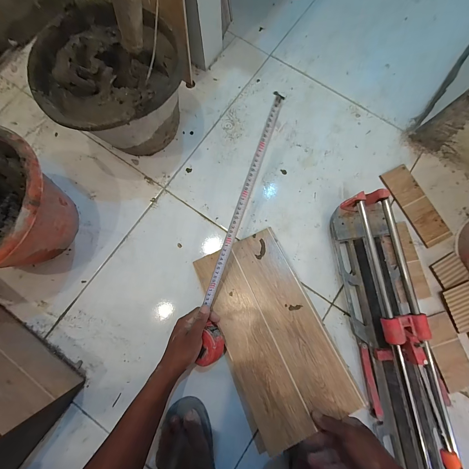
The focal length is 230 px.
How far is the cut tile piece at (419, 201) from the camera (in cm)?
57.1
